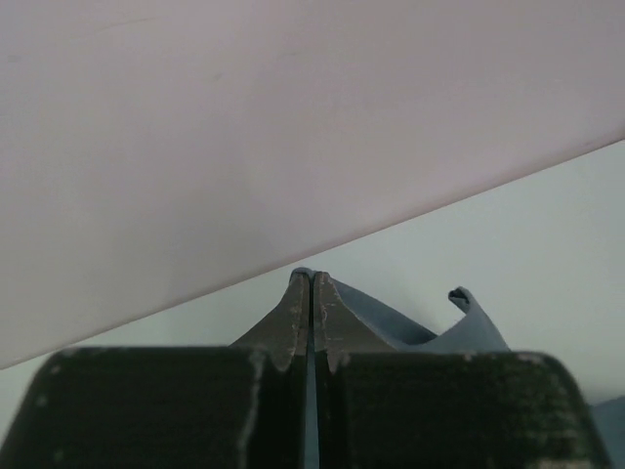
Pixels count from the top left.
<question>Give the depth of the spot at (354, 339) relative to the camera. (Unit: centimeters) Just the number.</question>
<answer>8.4</answer>
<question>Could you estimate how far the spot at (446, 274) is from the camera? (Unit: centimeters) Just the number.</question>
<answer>39.6</answer>
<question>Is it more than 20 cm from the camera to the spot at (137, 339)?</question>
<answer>Yes.</answer>
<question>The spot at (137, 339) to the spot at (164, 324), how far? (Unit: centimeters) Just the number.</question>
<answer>2.7</answer>
